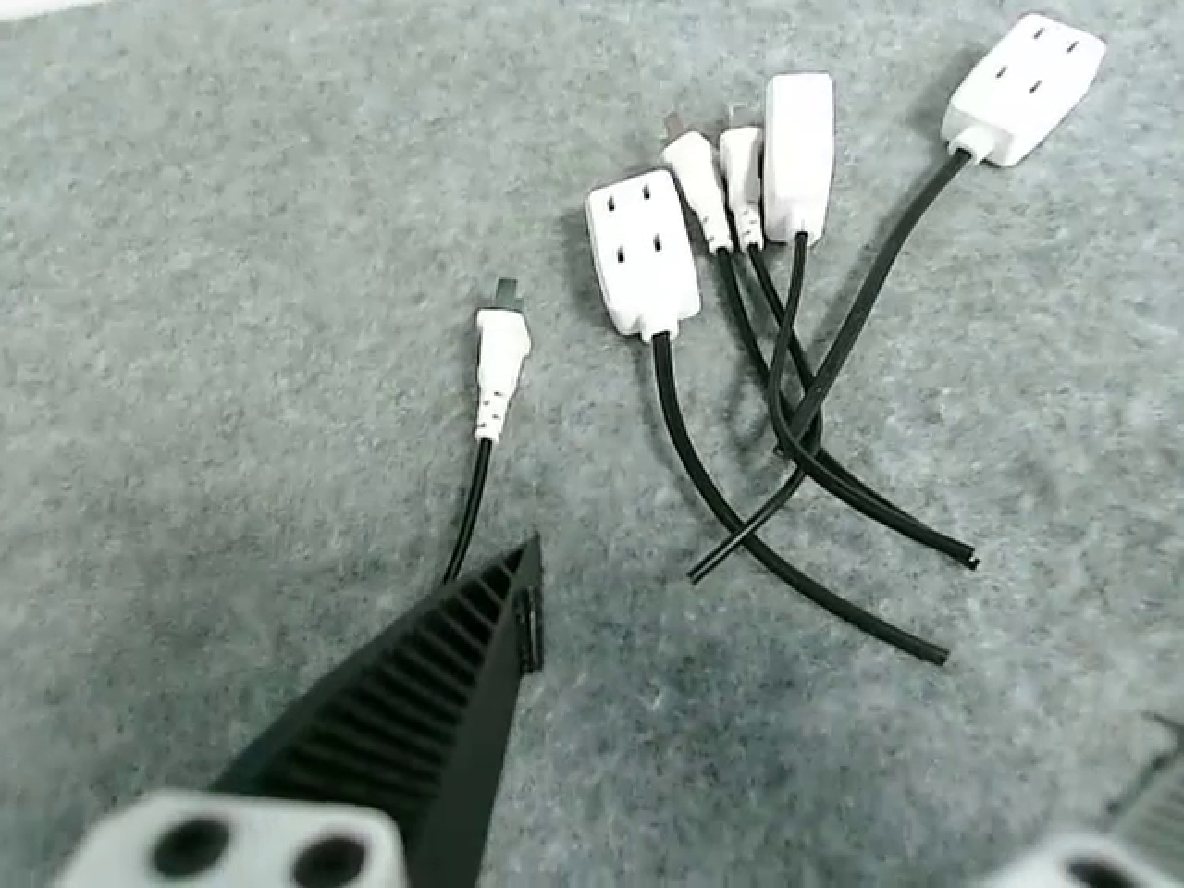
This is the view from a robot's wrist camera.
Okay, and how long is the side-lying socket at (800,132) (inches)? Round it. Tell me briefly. That's around 2 inches.
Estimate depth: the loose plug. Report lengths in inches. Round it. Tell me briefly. Estimated at 10 inches.
